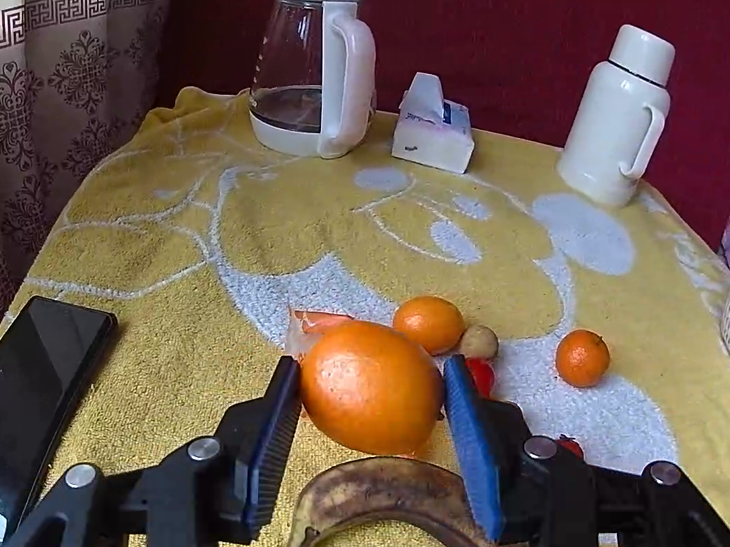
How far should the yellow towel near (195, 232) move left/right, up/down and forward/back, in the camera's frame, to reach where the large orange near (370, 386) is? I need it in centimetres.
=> 13.9 to the right, 5.1 down, 21.8 back
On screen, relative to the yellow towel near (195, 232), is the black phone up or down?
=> down
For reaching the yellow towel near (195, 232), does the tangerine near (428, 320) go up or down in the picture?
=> up
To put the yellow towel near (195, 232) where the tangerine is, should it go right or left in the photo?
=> right
